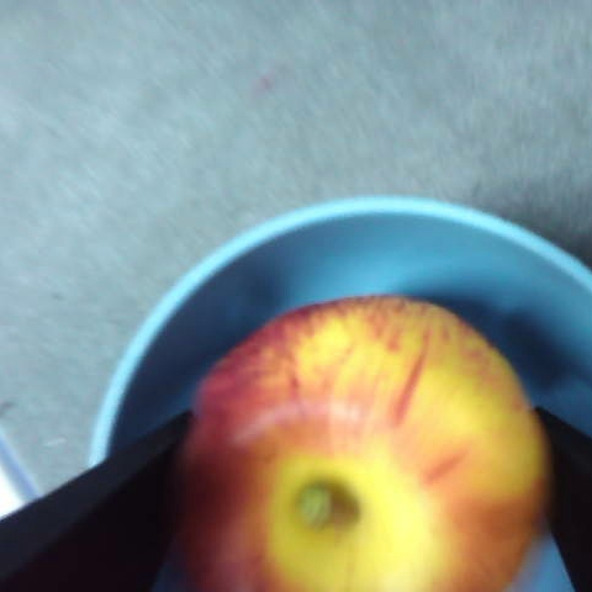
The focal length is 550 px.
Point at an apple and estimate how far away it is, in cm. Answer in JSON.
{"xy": [363, 453], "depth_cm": 8.5}
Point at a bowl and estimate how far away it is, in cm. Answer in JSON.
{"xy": [582, 352], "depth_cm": 11.6}
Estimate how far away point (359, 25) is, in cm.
17.5
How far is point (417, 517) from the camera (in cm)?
8.4
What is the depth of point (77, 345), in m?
0.186
